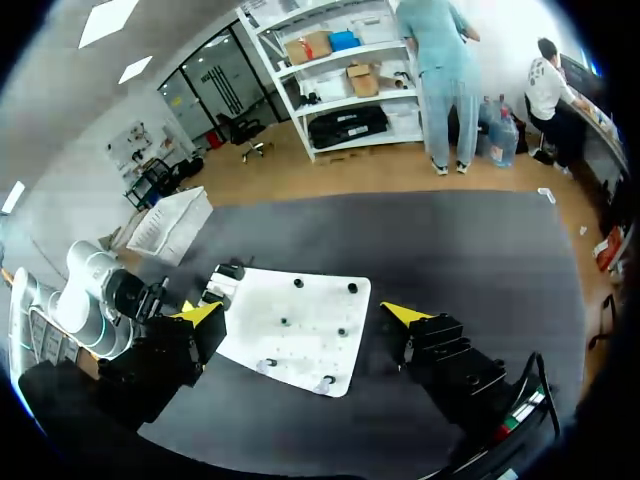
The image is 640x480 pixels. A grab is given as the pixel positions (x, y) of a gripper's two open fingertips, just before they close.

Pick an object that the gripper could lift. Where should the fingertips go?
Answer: [[253, 359], [291, 377]]

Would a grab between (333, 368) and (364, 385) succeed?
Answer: No

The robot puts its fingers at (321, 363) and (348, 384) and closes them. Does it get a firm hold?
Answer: No

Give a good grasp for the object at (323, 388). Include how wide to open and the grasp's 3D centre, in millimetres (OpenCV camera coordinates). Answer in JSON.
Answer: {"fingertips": [[311, 383], [343, 384]], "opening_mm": 37, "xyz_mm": [21, 170, 192]}

